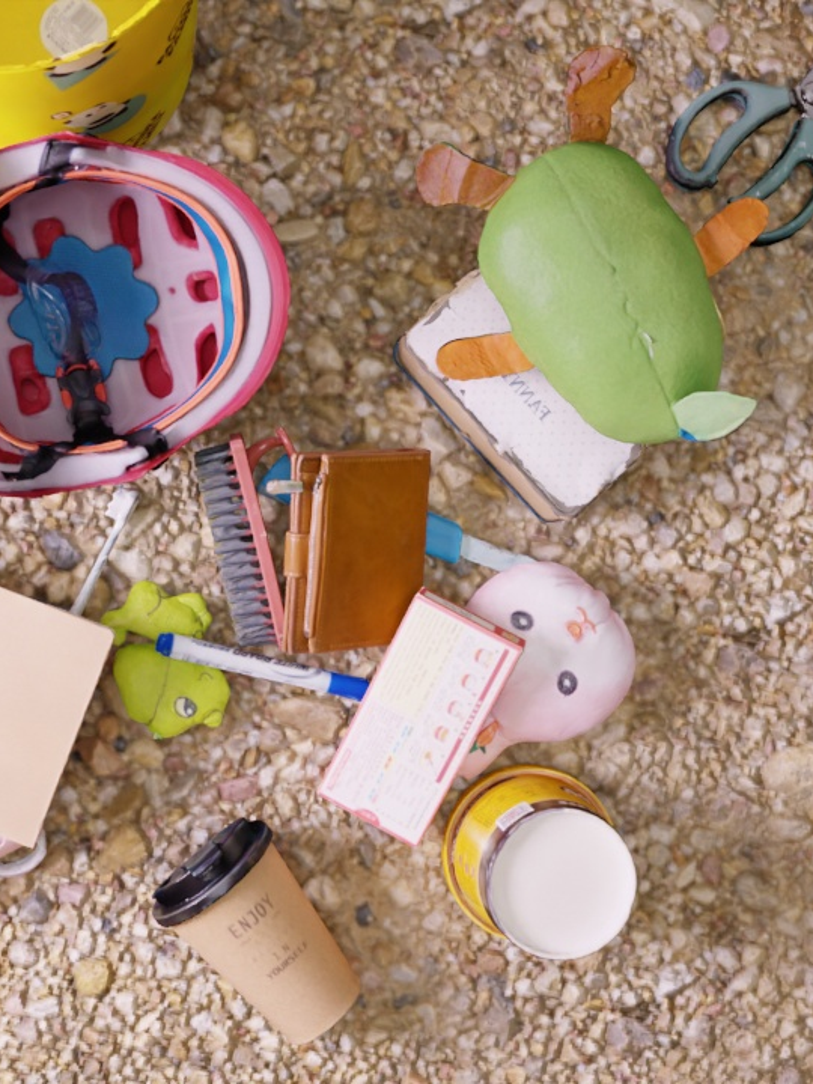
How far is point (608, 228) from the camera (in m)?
0.814
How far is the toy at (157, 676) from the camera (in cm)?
91.8
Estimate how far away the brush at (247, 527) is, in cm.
90.2
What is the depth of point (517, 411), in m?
0.894
